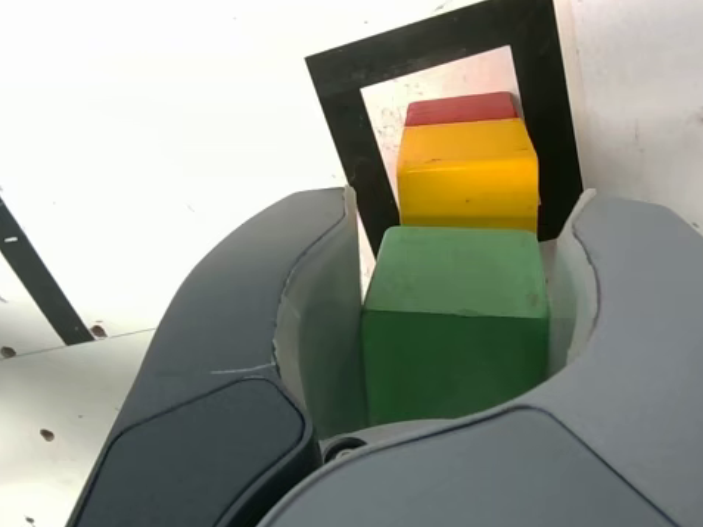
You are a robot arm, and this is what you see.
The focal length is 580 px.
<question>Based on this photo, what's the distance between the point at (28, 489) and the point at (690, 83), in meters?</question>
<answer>Looks like 0.464 meters.</answer>
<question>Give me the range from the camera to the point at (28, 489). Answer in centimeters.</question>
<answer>It's 40.8 centimeters away.</answer>
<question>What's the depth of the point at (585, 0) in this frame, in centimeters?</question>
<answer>It's 20.5 centimeters away.</answer>
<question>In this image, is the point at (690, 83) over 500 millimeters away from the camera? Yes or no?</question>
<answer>no</answer>
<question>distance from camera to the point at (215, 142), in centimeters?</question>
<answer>Around 25.5 centimeters.</answer>
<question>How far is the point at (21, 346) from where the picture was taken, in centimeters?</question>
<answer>I'd estimate 33.7 centimeters.</answer>
